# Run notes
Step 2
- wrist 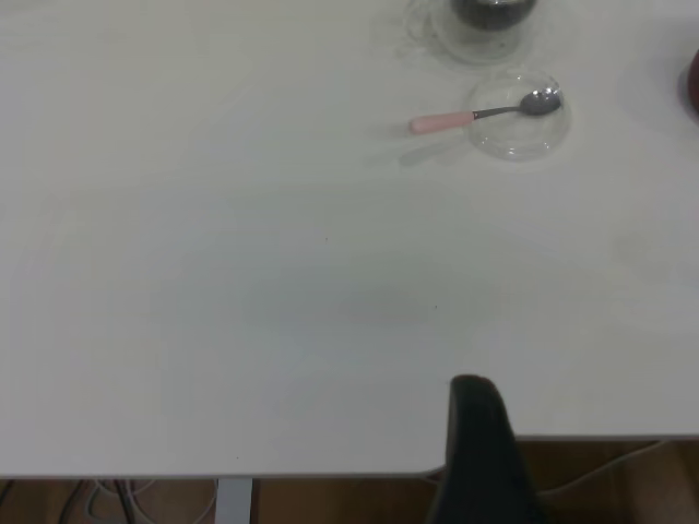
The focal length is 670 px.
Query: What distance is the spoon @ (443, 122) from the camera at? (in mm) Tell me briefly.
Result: Close to 565 mm.
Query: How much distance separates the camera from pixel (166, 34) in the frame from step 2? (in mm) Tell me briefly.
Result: 615 mm, roughly.
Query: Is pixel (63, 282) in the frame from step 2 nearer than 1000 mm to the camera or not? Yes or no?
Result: Yes.
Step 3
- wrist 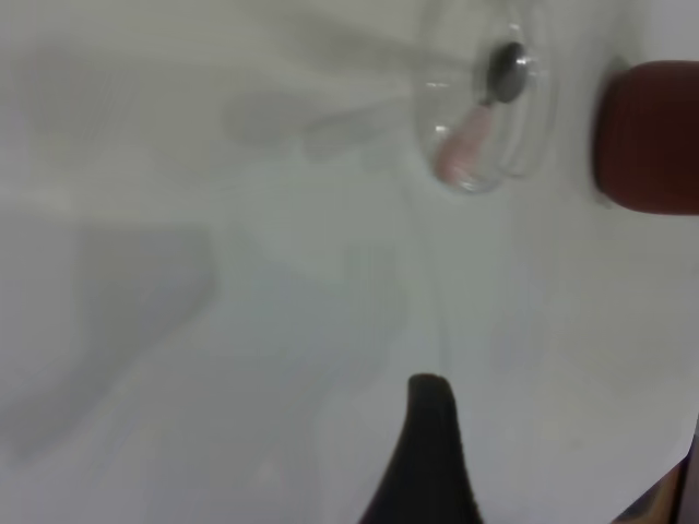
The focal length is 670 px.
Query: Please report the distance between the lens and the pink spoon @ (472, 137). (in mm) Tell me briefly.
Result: Estimated at 295 mm.
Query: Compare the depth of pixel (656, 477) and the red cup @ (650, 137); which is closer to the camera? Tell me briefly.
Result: The red cup @ (650, 137), I think.
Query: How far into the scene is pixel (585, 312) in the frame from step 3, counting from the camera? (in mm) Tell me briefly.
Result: Roughly 449 mm.
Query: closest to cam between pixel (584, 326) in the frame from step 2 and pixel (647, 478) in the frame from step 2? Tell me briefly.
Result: Pixel (584, 326) in the frame from step 2.
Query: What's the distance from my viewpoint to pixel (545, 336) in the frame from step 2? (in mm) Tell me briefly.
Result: Estimated at 487 mm.
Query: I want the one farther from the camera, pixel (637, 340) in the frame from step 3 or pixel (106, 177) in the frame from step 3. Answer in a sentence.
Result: Pixel (637, 340) in the frame from step 3 is farther.
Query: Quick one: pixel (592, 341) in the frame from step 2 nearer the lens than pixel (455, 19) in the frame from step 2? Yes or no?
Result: Yes.
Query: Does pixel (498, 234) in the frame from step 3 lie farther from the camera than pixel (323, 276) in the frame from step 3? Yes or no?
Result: Yes.
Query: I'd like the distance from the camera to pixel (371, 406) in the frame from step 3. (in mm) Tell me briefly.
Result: Somewhere near 270 mm.
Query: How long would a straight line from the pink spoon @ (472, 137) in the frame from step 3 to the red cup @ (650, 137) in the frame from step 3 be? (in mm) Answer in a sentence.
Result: It's about 145 mm.
